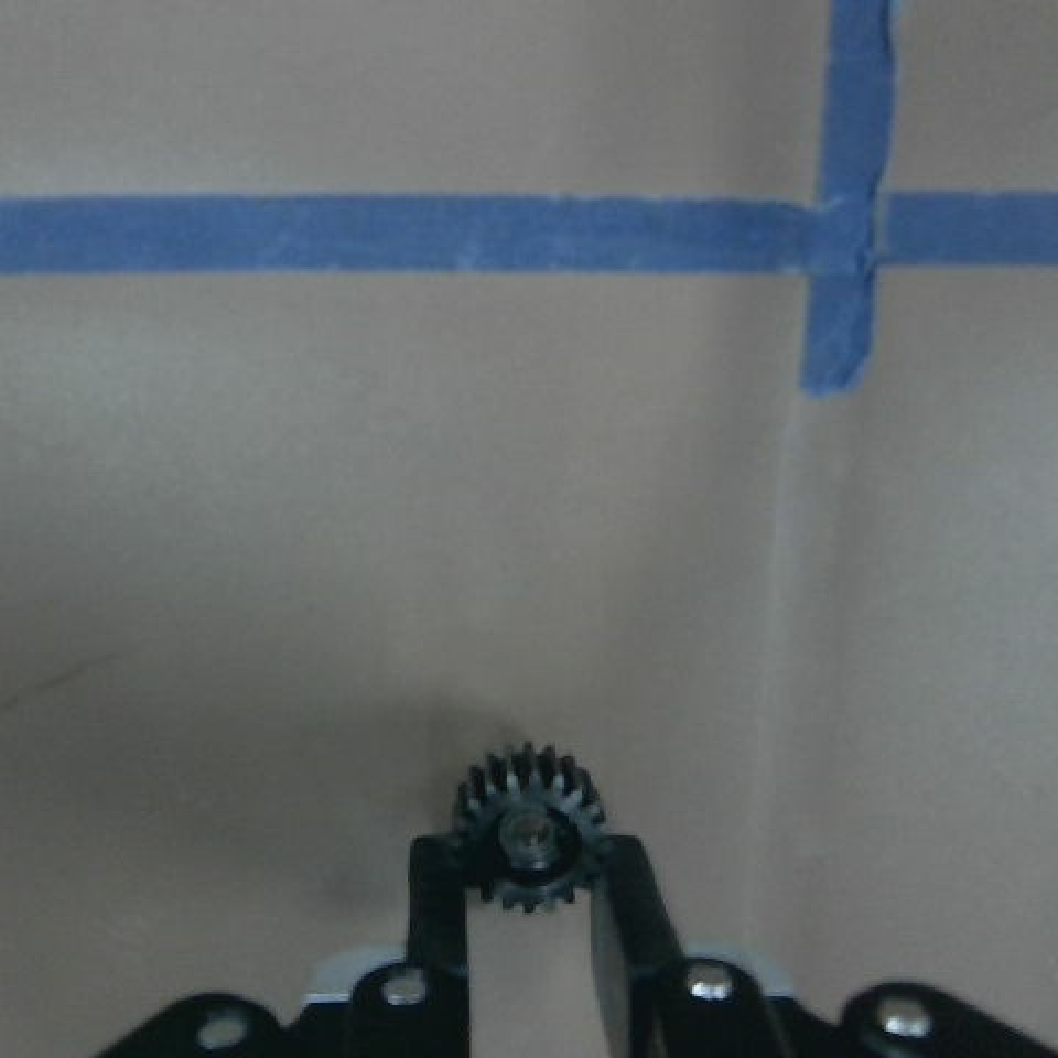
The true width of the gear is 2cm.
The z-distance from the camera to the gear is 15cm.
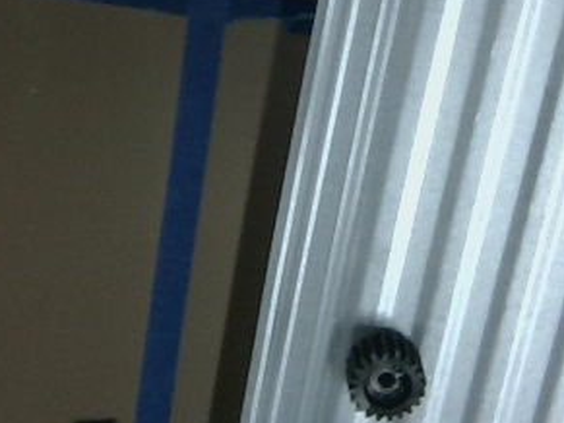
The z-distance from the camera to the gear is 24cm.
